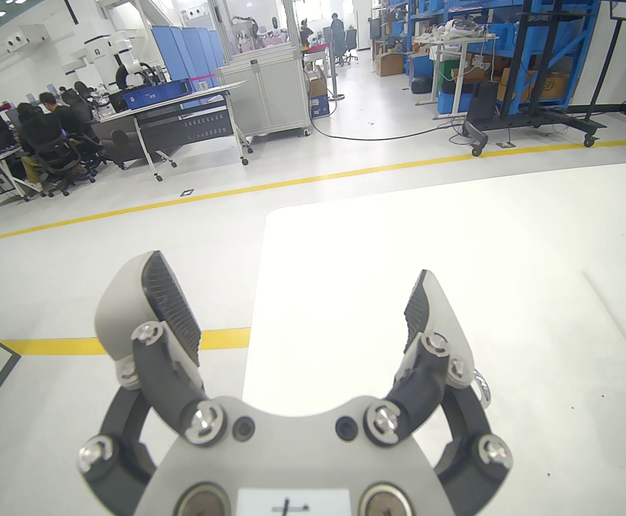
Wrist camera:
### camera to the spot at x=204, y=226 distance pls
Depth: 6.1 ft.

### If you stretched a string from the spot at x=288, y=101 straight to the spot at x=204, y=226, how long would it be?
6.5 ft

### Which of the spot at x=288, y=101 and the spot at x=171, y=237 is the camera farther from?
It's the spot at x=288, y=101.

